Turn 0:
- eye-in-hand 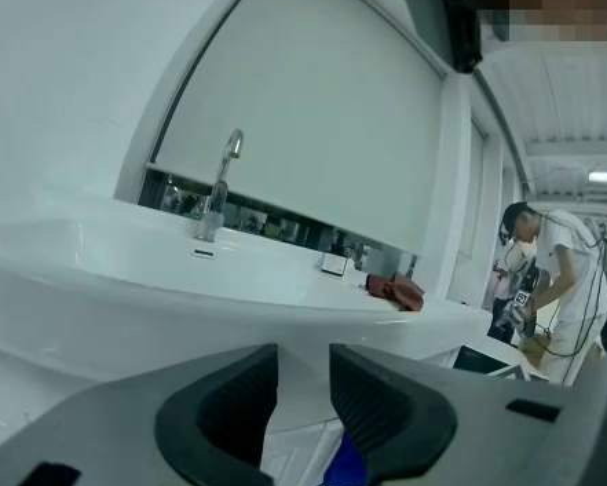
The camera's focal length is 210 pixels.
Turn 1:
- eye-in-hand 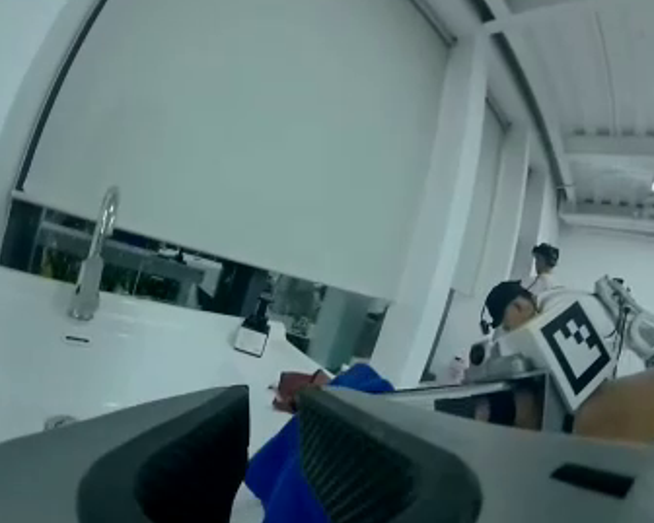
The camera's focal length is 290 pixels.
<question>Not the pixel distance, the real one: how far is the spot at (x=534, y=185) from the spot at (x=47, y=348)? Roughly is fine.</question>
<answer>3853 millimeters.</answer>
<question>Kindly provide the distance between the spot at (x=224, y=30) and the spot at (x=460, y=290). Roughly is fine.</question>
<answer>2072 millimeters.</answer>
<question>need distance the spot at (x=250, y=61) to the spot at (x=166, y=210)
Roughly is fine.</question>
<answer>570 millimeters.</answer>
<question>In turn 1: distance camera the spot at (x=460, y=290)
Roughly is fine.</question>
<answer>2090 millimeters.</answer>
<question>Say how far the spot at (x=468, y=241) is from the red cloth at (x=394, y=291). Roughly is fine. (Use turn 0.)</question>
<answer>2050 millimeters.</answer>
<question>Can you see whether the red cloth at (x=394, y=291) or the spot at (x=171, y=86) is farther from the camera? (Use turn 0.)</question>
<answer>The spot at (x=171, y=86).</answer>
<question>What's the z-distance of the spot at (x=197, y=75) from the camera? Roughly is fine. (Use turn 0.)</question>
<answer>618 millimeters.</answer>
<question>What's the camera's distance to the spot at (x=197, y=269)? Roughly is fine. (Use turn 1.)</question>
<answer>1150 millimeters.</answer>
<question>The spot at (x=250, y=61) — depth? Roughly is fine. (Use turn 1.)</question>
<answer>821 millimeters.</answer>
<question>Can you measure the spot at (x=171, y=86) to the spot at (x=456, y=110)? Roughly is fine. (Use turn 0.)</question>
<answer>1912 millimeters.</answer>
